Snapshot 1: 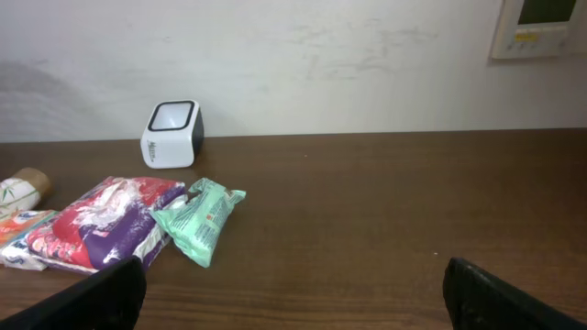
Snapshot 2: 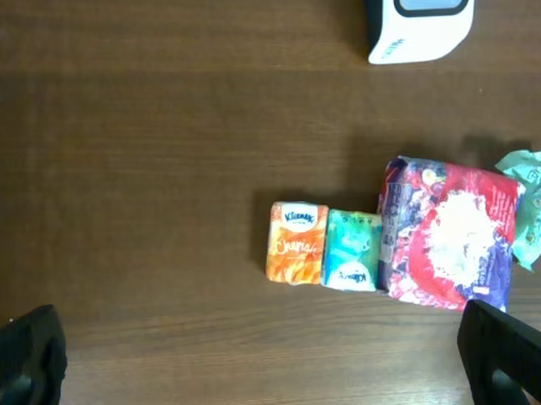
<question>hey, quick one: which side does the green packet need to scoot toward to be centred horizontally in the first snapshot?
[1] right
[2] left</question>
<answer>1</answer>
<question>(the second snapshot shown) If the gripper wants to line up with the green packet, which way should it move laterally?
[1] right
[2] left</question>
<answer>1</answer>
